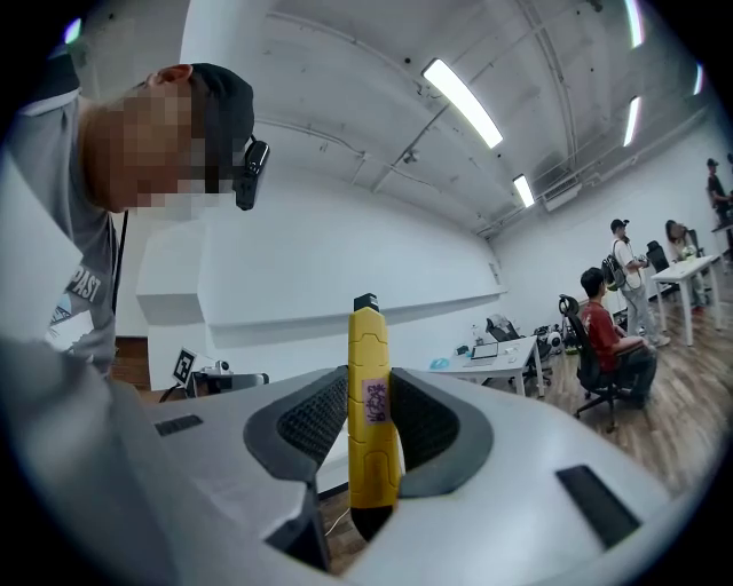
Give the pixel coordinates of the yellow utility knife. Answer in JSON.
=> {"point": [370, 342]}
